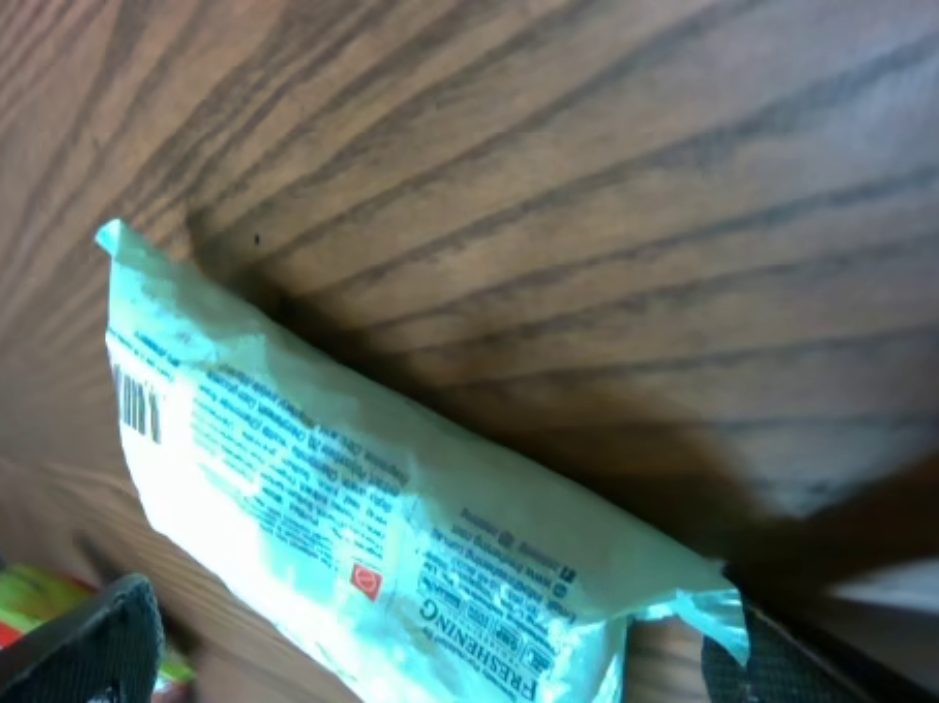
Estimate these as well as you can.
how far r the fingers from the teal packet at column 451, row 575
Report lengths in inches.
The fingertips are 0.3in from the teal packet at column 451, row 575.
